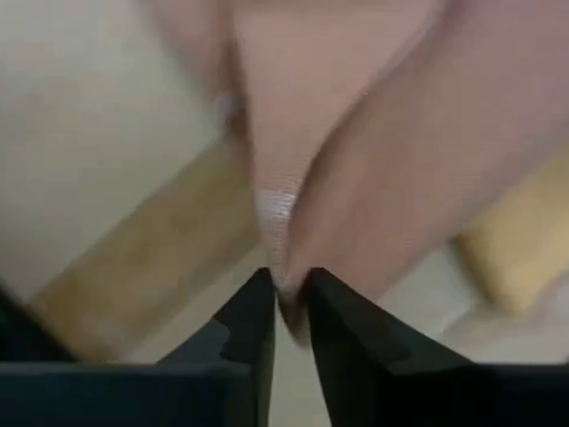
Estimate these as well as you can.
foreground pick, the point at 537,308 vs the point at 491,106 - The point at 491,106.
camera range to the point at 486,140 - 6.5 inches.
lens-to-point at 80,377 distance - 1.3 inches.
